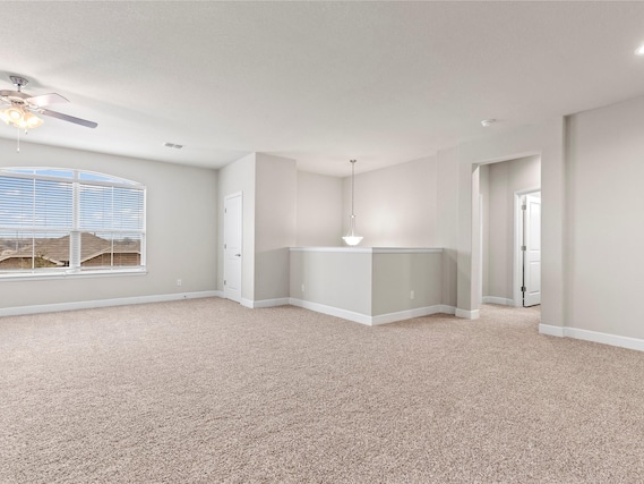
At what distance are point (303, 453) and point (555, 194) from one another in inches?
156

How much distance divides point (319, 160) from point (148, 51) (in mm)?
3867

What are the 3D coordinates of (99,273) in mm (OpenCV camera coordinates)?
(-3714, 529, 6141)

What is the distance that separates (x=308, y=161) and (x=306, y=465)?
17.9 feet

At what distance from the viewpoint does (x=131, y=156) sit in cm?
642

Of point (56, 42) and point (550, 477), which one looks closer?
point (550, 477)

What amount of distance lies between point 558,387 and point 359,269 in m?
2.76

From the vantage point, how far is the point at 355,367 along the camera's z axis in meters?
3.12

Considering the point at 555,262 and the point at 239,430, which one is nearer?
the point at 239,430

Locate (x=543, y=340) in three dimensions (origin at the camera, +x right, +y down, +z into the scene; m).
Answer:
(2.48, 1.10, 3.90)

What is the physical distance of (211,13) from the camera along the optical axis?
2345 millimetres

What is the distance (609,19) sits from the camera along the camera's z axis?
7.51 feet

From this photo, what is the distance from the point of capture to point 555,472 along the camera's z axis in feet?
5.43

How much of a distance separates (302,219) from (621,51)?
5515 millimetres

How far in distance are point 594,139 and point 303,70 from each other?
3.27 metres

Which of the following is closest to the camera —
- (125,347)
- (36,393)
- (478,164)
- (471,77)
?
(36,393)

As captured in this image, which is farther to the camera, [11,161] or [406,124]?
[11,161]

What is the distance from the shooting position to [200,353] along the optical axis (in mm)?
3581

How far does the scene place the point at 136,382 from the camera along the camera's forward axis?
284 centimetres

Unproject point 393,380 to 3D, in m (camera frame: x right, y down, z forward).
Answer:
(0.57, 1.10, 2.82)

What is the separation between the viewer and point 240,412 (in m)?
2.32

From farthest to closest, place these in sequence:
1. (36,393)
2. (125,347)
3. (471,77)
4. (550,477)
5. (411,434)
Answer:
(125,347)
(471,77)
(36,393)
(411,434)
(550,477)

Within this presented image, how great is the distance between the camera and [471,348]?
365 centimetres
